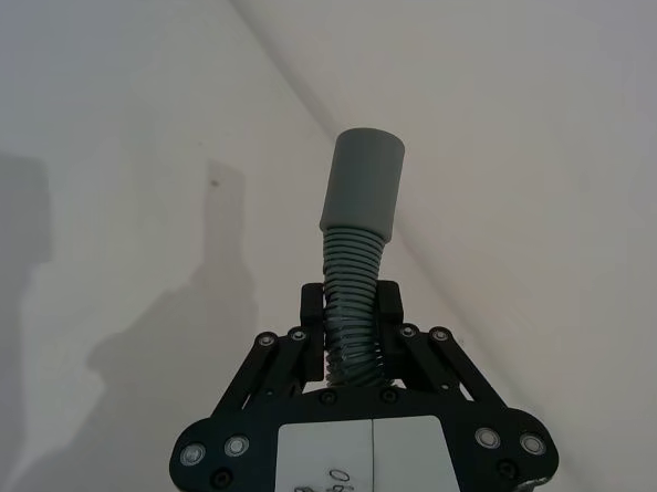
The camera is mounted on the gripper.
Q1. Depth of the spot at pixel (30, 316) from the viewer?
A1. 18.9 centimeters

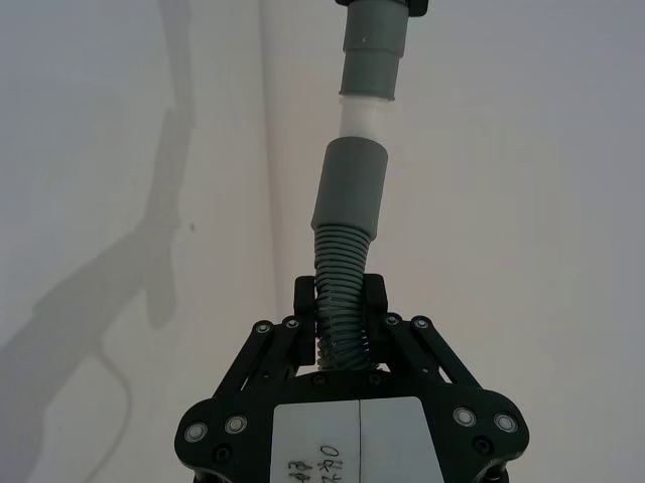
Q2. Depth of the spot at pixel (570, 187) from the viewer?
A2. 40.4 centimeters

